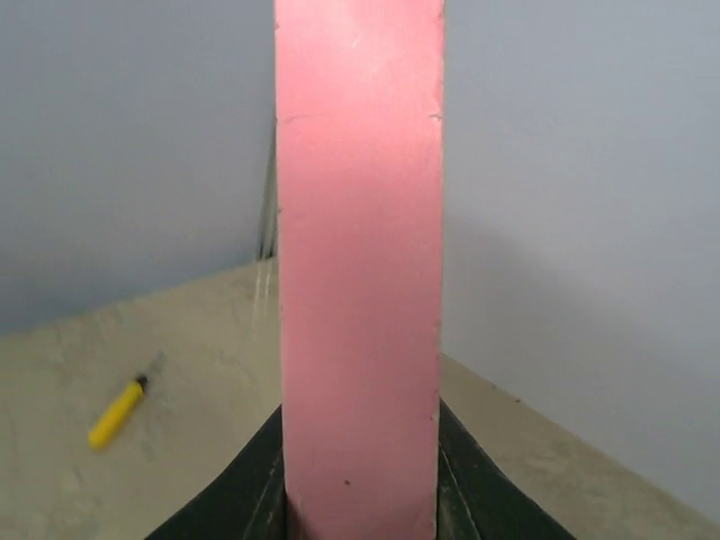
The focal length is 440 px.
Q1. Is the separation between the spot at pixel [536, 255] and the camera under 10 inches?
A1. no

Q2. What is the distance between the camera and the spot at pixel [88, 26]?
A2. 21 inches

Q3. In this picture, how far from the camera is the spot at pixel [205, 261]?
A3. 32 inches

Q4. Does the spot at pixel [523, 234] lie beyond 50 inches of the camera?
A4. no

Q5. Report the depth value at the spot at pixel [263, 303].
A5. 29 inches

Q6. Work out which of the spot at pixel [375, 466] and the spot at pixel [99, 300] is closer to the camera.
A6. the spot at pixel [375, 466]

